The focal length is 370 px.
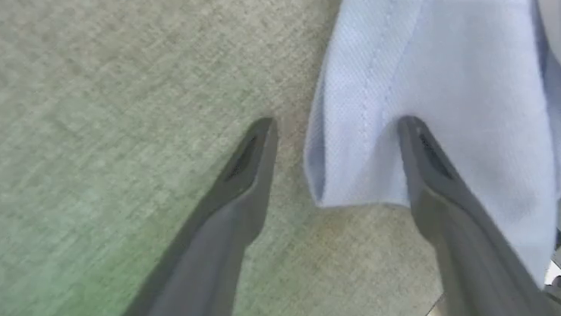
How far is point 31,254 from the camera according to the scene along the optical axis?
3.19 inches

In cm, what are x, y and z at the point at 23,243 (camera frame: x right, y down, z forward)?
(-5.0, 1.6, 8.0)

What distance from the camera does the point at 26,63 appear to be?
2.76 inches

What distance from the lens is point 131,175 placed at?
0.266 feet

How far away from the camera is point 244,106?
0.268 ft

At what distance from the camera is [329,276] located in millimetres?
105

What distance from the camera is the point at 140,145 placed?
8.0 cm

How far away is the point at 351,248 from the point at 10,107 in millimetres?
84

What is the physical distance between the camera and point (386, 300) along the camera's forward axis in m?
0.116

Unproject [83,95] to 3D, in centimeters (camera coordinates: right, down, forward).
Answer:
(-3.8, -1.2, 7.4)

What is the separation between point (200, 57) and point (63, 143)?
1.21 inches

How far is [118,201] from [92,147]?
0.040 feet

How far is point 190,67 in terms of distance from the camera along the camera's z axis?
3.05 inches

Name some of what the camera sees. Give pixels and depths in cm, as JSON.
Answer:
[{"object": "cushion", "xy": [29, 33], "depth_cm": 6.8}]

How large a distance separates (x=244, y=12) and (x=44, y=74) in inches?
1.54
